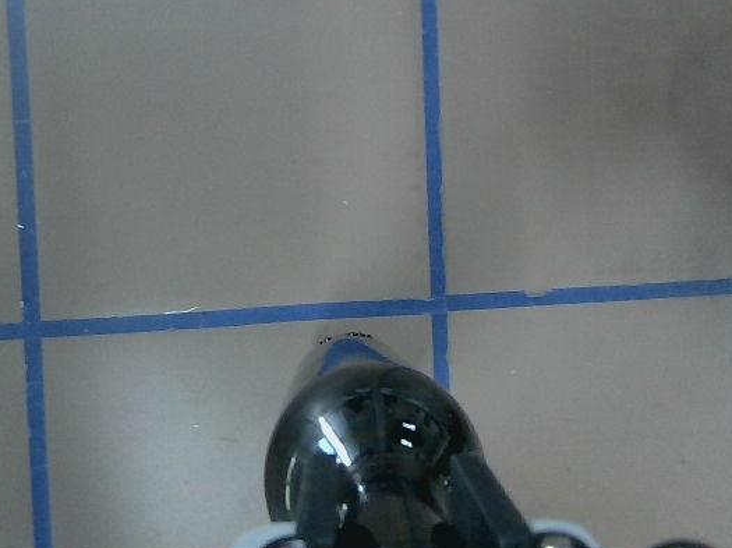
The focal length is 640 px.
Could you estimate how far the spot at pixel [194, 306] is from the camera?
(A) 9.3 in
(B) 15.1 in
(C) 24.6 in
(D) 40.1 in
(B) 15.1 in
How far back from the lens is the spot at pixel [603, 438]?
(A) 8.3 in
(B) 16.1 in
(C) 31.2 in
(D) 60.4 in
(B) 16.1 in
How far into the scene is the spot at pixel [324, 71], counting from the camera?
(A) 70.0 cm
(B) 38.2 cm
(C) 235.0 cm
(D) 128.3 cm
(B) 38.2 cm
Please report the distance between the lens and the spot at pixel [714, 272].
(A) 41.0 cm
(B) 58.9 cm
(A) 41.0 cm
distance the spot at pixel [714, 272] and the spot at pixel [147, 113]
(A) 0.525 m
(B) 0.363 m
(B) 0.363 m
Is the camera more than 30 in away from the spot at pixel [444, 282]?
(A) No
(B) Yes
(A) No
